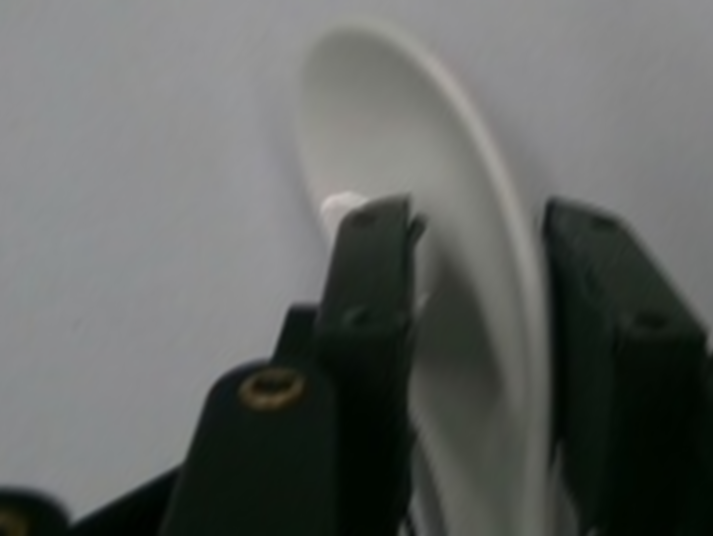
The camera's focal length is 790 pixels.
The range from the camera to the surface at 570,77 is 12.4 cm.
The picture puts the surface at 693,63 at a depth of 12.3 cm.
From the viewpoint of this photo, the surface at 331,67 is 11.2 cm away.
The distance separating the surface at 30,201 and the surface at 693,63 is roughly 10.9 cm.
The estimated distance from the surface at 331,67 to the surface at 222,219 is 2.9 cm.
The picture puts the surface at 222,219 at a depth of 12.3 cm.
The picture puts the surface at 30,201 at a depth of 12.7 cm.
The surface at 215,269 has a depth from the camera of 12.0 cm.
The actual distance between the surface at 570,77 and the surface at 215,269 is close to 6.4 cm.
